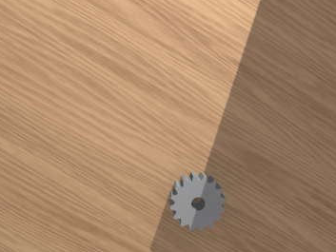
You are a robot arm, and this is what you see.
- At what distance from the camera does the gear at (x=201, y=208) appear in inches? Answer in JSON.
- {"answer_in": 9.1}
- What depth would a depth sensor at the camera report for the spot at pixel (x=154, y=108) in inches? Answer in JSON.
- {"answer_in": 9.6}
- Work out how far the spot at pixel (x=53, y=125) is from the gear at (x=201, y=208). [inches] Answer in JSON.
- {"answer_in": 4.3}
- Report the depth value at the spot at pixel (x=224, y=87). [inches] Answer in JSON.
- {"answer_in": 9.7}
